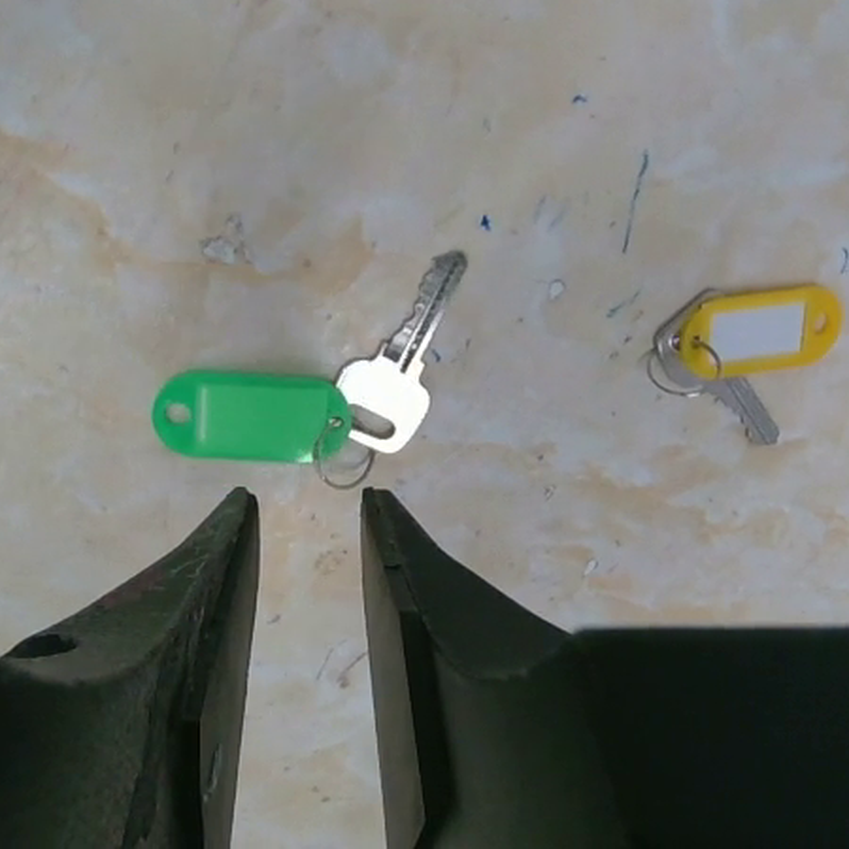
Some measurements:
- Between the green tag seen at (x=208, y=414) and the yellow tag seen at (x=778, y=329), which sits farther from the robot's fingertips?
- The yellow tag
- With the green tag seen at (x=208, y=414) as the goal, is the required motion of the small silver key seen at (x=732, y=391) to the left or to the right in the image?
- Left
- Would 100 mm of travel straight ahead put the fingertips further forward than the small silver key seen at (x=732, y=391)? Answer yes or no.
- Yes
